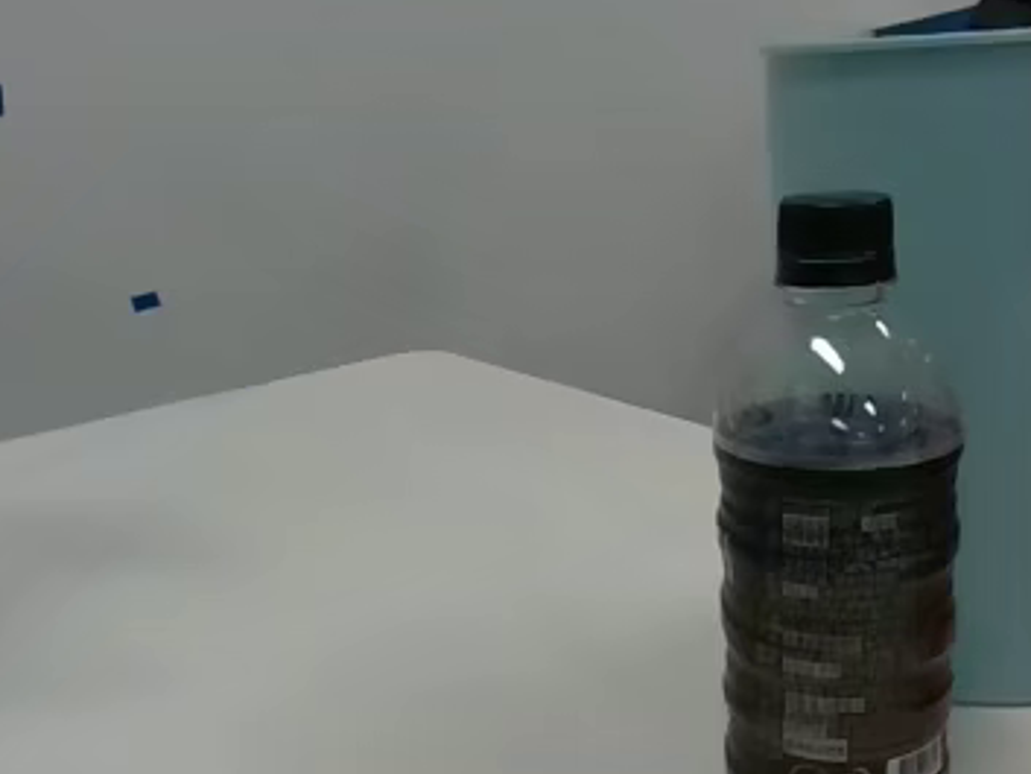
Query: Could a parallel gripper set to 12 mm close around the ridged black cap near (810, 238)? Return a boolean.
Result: False
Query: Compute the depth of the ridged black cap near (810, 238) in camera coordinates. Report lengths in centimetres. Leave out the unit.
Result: 29.1
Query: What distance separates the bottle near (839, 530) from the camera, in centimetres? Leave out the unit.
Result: 29.7
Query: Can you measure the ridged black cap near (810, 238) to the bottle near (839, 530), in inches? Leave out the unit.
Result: 2.9
